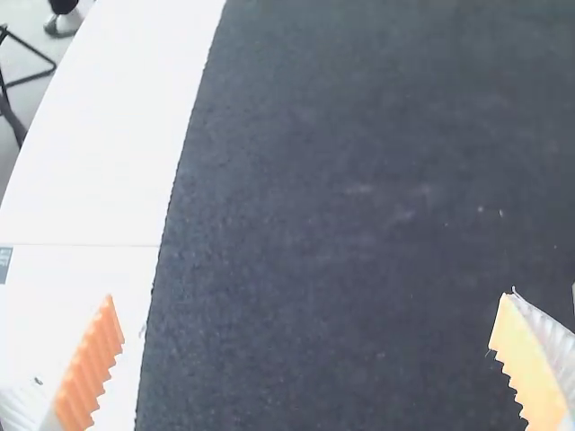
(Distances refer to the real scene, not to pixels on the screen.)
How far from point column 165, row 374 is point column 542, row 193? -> About 37.4cm.
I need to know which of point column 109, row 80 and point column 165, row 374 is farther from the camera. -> My answer is point column 109, row 80.
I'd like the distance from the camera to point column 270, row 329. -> 39.0cm.
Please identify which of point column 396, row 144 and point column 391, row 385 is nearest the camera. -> The nearer one is point column 391, row 385.
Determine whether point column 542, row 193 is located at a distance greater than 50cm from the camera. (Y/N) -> N
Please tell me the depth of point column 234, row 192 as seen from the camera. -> Approximately 45.5cm.
